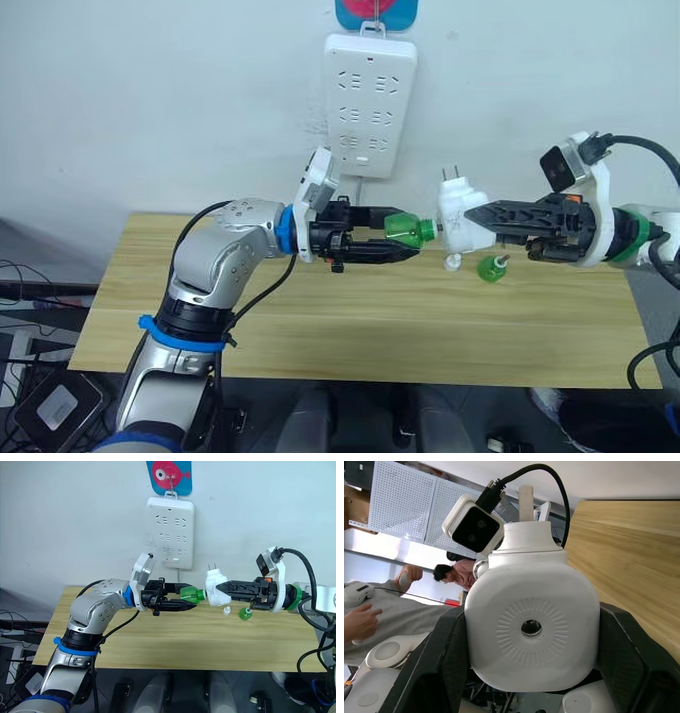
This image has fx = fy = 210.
In this image, the depth of the point at (644, 503) is roughly 39.7 centimeters.
The range from the camera to the point at (421, 539) is 156.7 centimeters.
Seen from the camera, the point at (518, 538) lies at a depth of 8.8 centimeters.
The estimated depth of the point at (472, 609) from the camera is 8.1 centimeters.
Relative to the camera, the point at (459, 689) sits at a depth of 7.3 centimeters.
From where the picture was taken, the point at (566, 641) is about 8.4 centimeters away.
